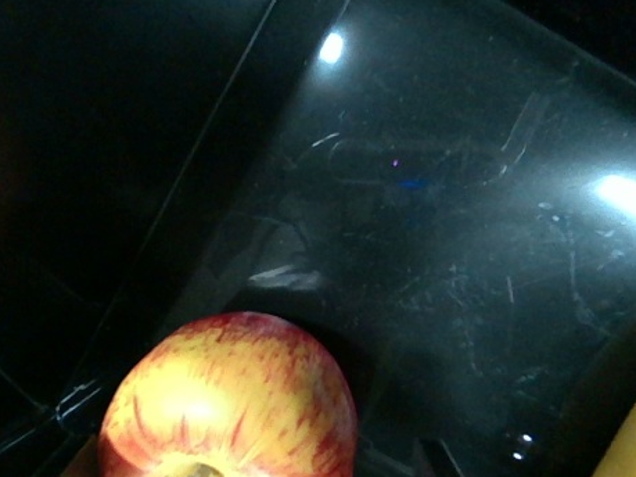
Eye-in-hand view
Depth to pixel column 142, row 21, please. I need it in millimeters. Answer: 127mm.
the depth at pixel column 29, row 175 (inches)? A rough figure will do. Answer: Roughly 5in from the viewpoint.
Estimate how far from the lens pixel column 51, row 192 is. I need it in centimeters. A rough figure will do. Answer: About 13cm from the camera.
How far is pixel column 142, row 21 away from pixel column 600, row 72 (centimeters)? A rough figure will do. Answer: Around 13cm, point to point.
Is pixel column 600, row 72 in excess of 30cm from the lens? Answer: no
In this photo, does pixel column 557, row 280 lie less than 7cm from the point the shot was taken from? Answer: no
